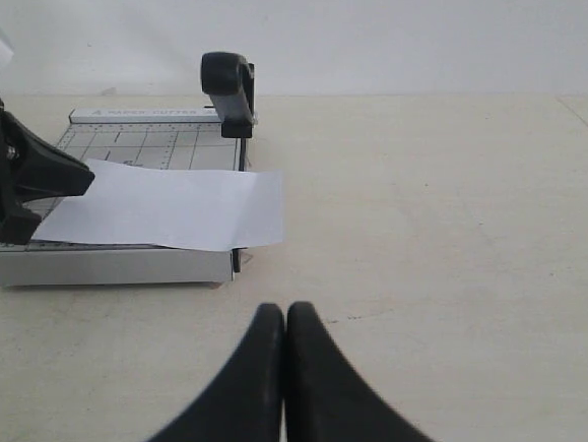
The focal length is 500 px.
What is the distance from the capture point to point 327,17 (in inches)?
23.85

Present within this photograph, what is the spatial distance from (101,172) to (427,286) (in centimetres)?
29.1

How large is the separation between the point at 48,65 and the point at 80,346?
1.471 feet

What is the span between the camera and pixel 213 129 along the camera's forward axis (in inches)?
20.01

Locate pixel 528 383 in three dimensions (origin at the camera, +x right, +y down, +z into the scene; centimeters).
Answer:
(14.6, 10.1, 32.4)

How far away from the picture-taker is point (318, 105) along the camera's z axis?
25.31 inches

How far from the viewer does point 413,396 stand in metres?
0.316

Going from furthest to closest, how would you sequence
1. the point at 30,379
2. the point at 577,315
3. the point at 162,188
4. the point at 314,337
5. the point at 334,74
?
the point at 334,74 > the point at 162,188 > the point at 577,315 > the point at 30,379 > the point at 314,337

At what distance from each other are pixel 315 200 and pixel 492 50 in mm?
341

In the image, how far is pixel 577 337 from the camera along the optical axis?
0.353 metres

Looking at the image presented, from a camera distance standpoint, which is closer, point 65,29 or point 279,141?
point 279,141

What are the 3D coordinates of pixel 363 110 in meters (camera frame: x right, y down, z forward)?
(0.087, -0.140, 0.630)

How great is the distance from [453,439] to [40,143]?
0.329 meters

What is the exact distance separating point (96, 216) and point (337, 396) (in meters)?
0.349

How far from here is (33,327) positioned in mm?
352

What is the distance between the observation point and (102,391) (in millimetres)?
314

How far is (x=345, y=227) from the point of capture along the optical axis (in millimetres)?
444

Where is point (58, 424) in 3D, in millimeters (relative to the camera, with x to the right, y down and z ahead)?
(-137, 117, 298)

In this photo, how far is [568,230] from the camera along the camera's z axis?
445 mm

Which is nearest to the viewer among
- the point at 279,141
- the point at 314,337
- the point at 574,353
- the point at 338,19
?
the point at 314,337

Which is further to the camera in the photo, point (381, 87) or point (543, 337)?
point (381, 87)

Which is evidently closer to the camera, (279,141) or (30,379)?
(30,379)

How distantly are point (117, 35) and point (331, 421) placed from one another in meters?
0.643
